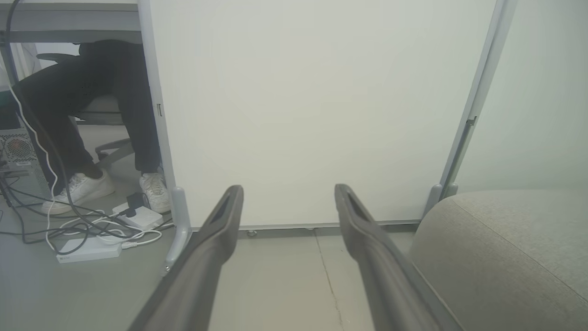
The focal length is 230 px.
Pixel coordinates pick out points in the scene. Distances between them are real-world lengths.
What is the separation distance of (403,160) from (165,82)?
2.541ft

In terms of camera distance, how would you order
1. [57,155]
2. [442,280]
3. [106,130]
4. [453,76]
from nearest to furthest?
[442,280] → [453,76] → [57,155] → [106,130]

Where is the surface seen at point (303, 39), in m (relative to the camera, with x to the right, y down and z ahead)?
(0.026, -0.329, 0.583)

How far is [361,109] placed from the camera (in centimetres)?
69.4

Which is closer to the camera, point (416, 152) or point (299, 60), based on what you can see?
point (299, 60)

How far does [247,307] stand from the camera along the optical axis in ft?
2.024

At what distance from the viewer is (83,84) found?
2.940 ft

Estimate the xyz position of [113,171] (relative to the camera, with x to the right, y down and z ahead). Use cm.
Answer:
(-106.1, 3.4, 130.3)

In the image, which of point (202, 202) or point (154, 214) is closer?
point (202, 202)

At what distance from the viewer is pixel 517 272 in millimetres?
381

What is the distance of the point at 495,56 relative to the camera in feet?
2.278

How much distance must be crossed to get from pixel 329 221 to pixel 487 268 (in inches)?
19.49

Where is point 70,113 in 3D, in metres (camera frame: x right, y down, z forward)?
(-0.925, -0.216, 0.890)

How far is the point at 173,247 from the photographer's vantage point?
696 millimetres

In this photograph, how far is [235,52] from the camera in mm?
571

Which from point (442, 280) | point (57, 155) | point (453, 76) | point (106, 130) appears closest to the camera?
point (442, 280)

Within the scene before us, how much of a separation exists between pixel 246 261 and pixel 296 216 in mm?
222

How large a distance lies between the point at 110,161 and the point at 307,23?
3.968 feet

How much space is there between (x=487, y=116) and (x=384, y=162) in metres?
0.398

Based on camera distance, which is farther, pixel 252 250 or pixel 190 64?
pixel 252 250

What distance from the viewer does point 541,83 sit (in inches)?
29.24

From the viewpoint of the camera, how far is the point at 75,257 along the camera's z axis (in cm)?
70.4

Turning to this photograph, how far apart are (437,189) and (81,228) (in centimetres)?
134.3
